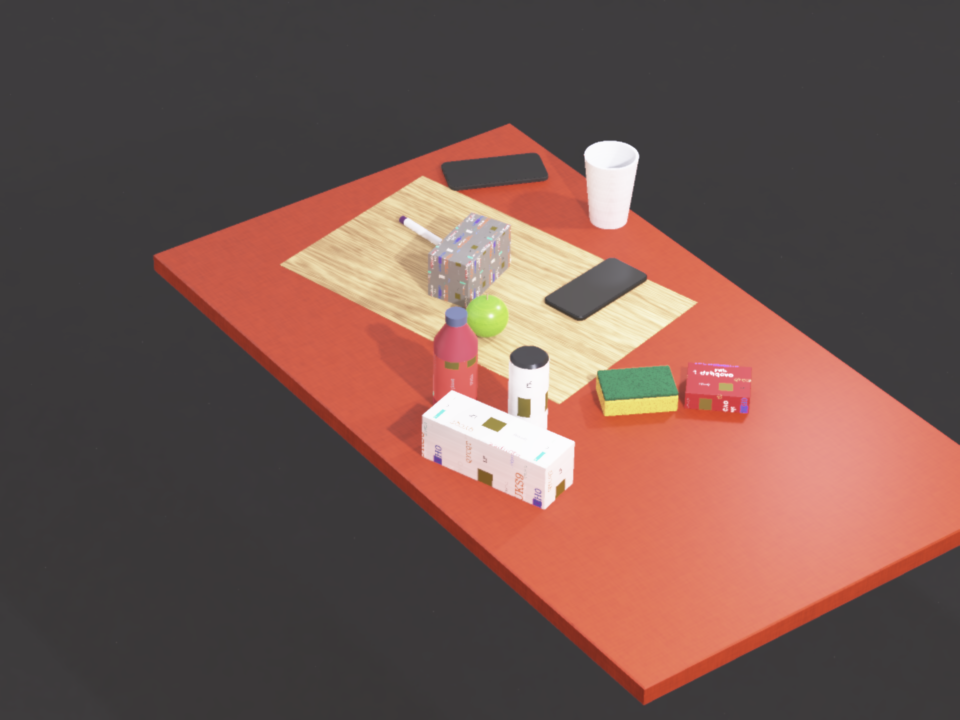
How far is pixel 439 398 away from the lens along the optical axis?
3942 mm

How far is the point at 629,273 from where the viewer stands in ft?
13.846

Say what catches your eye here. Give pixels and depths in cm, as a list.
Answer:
- phone (595,289): 418.5 cm
- bottle (455,357): 389.1 cm

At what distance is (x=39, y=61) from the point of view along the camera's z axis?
256.32 inches

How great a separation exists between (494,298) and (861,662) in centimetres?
120.6

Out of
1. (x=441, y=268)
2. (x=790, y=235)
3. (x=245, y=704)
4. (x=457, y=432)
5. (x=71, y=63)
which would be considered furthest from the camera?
(x=71, y=63)

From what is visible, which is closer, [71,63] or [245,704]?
[245,704]

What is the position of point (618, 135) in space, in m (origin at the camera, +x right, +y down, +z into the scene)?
(0.302, -0.490, 6.292)

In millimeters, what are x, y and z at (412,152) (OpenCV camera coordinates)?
(-146, -448, 6222)

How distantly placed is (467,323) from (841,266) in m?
1.966

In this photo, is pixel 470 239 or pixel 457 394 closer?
pixel 457 394

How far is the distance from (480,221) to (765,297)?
1.692 metres

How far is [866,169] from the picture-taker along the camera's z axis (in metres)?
6.195

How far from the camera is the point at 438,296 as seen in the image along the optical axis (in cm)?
417.1

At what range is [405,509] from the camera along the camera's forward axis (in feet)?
17.157

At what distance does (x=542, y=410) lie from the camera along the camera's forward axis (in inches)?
152.28

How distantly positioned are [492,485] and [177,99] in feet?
9.049

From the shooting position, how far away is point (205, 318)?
570.6 centimetres
